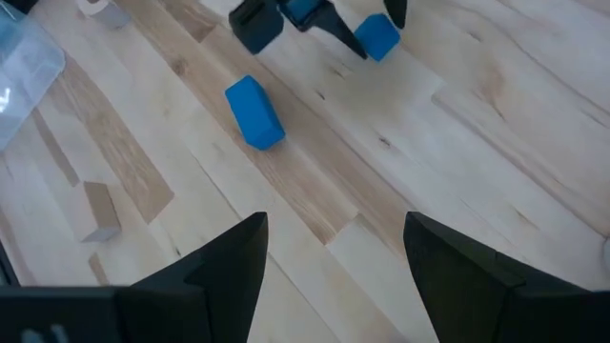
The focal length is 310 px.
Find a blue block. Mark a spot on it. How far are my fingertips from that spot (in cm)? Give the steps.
Where the fingertips would meet: at (338, 228), depth ≈ 10.9 cm
Blue block: at (259, 123), depth ≈ 27.9 cm
Forward = object depth - fingertip depth = 27.9 - 10.9 = 17.0 cm
Right of the fingertips ≈ -5.5 cm
Down from the fingertips ≈ -6.6 cm
Distance = √(forward² + right² + down²) = √(17.0² + (-5.5)² + (-6.6)²) = 19.0 cm
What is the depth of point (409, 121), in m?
0.269
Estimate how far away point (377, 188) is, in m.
0.268
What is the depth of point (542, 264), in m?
0.224
